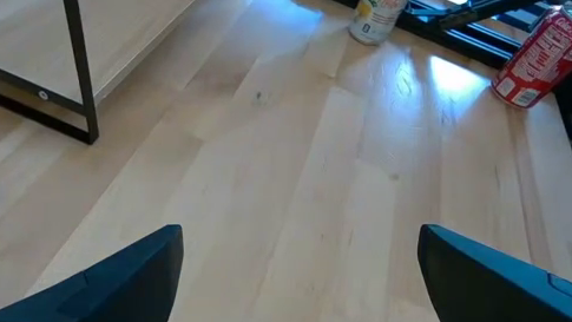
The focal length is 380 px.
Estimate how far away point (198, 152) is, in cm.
34.1
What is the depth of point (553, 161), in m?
0.466
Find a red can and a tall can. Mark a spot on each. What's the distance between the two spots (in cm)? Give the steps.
Red can: at (563, 39), depth ~ 43.8 cm
Tall can: at (377, 5), depth ~ 48.1 cm
Offset in the image plane ~ 21.0 cm
Depth offset = 48.1 - 43.8 = 4.3 cm
Distance = sqrt(offset in the image plane**2 + depth offset**2) = sqrt(21.0**2 + 4.3**2) = 21.4 cm
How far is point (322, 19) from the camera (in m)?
0.535
